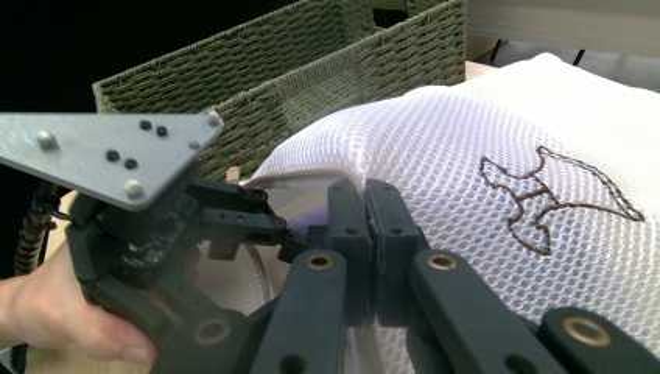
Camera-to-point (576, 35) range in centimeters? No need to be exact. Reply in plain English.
About 120 centimetres.

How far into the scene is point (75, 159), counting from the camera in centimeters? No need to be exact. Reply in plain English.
Point (75, 159) sits about 12 centimetres away.

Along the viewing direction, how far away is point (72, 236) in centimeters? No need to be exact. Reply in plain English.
Roughly 15 centimetres.

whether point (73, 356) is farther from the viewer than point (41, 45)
No.

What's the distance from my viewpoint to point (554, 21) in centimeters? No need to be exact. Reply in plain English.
It's about 123 centimetres away.

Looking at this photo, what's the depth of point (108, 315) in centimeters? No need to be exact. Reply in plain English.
It's about 16 centimetres away.

